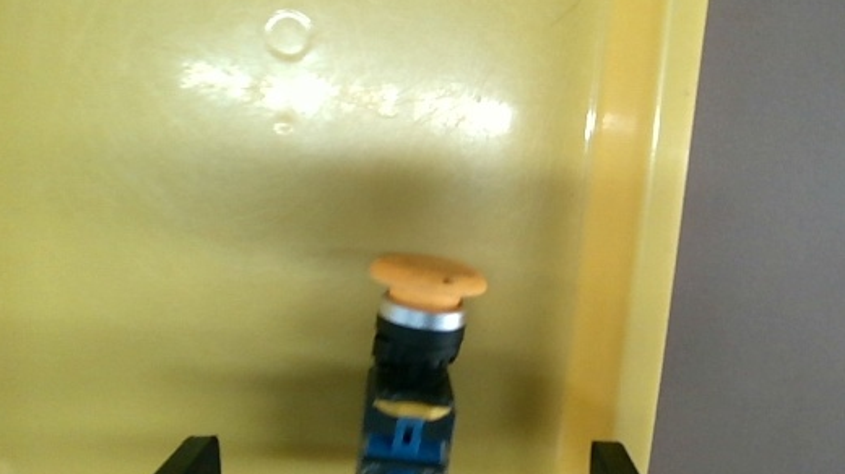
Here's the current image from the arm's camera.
The side of the image the yellow-orange-capped button located at <413, 382> must move toward to reach the yellow tray located at <124, 242> is the left.
Sliding the yellow tray located at <124, 242> over to the yellow-orange-capped button located at <413, 382> would move it in the image in this vertical direction: down.
